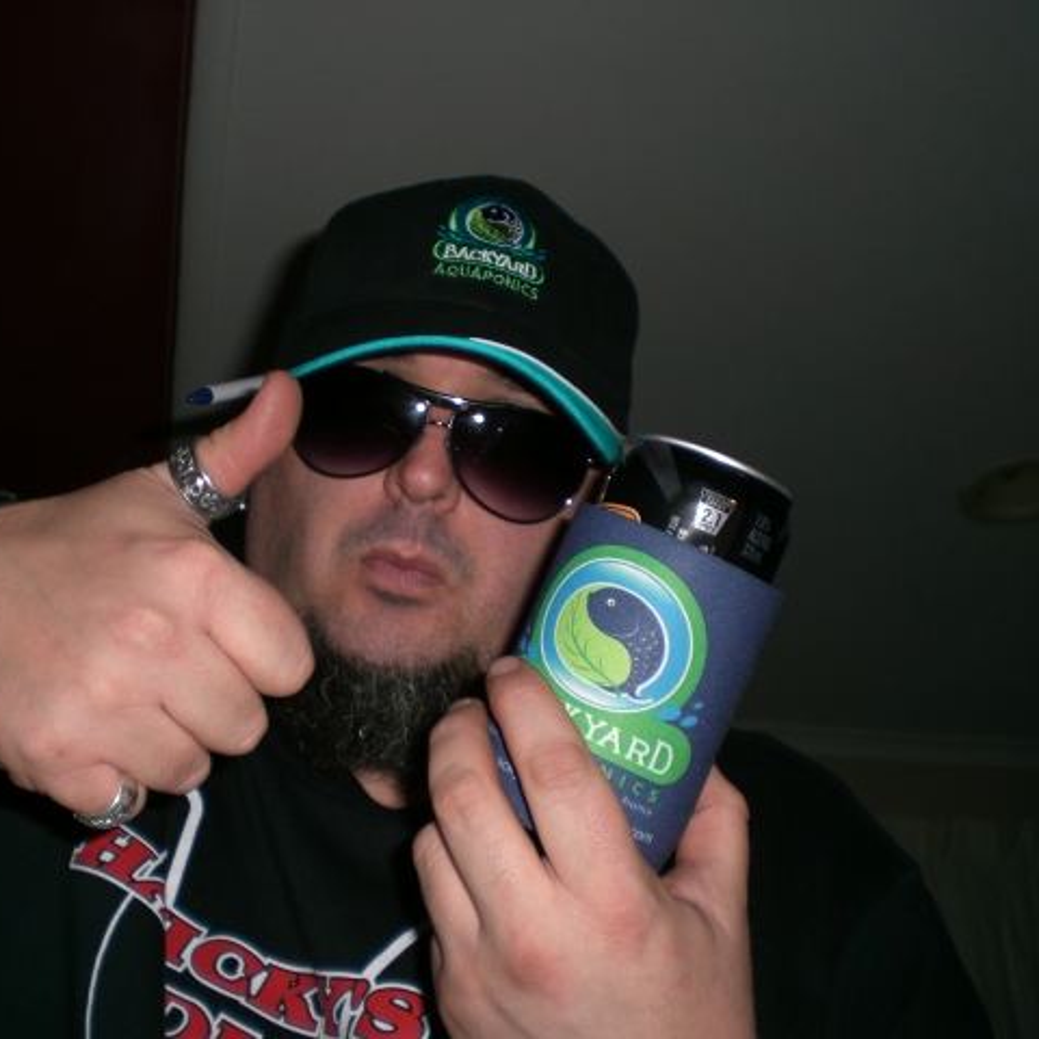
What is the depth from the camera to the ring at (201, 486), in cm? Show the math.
Edges: (173, 451), (232, 514)
True size parallel to the image plane ≈ 2.7 cm
Size in pixels = √((232 − 173)² + (514 − 451)²) = 86 px
Focal length ≈ 1520 px
Distance from the camera = focal length × true size ÷ size in pixels = 1520 × 2.7 ÷ 86 = 47.7 cm
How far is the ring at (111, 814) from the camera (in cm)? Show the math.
Edges: (78, 822), (138, 785)
True size parallel to the image plane ≈ 2.2 cm
Size in pixels = √((138 − 78)² + (822 − 785)²) = 70 px
Distance from the camera = focal length × true size ÷ size in pixels = 1520 × 2.2 ÷ 70 = 47.8 cm
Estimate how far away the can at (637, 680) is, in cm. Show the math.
Edges: (784, 488), (636, 845)
True size parallel to the image plane ≈ 13.2 cm
Size in pixels = √((784 − 636)² + (845 − 488)²) = 386 px
Distance from the camera = focal length × true size ÷ size in pixels = 1520 × 13.2 ÷ 386 = 52.0 cm
